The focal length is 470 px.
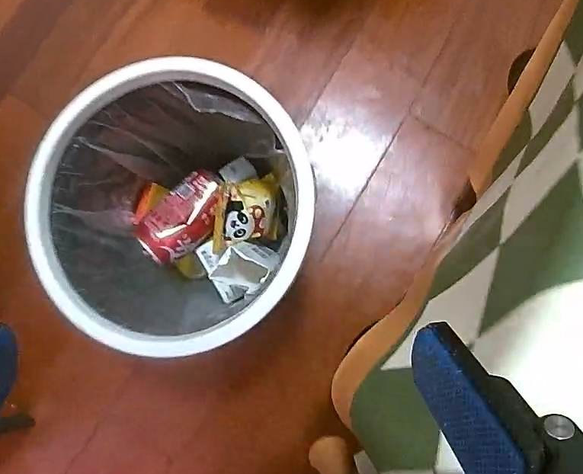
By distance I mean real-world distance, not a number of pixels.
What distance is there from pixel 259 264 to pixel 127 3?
1.786 ft

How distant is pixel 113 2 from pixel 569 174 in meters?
0.75

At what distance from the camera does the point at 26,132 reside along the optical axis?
68.3cm

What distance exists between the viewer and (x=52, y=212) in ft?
1.27

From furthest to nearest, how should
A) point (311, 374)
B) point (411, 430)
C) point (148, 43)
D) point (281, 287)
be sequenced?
point (148, 43) → point (311, 374) → point (281, 287) → point (411, 430)

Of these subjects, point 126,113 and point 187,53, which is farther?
point 187,53

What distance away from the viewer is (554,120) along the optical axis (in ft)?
1.00

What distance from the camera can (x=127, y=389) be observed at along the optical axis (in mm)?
622

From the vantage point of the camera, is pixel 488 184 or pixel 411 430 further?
pixel 488 184

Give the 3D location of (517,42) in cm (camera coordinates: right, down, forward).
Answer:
(36.2, -28.6, 62.8)

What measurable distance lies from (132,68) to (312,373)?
1.424 feet

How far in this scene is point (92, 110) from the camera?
15.07 inches

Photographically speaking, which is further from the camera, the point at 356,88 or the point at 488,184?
the point at 356,88

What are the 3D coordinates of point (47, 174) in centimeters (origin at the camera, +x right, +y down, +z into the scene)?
(-21.5, -5.3, 37.5)

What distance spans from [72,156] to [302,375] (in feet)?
1.30

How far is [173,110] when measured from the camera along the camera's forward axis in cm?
42.1

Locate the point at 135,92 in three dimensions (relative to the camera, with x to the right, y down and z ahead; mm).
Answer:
(-137, -128, 389)

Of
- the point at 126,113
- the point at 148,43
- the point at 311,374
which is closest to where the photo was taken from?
the point at 126,113

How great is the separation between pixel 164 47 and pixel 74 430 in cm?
61.5

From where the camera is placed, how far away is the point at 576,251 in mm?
185

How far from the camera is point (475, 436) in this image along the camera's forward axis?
0.09 metres

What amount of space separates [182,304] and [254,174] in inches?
6.54

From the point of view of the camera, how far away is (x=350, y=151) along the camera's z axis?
0.63m
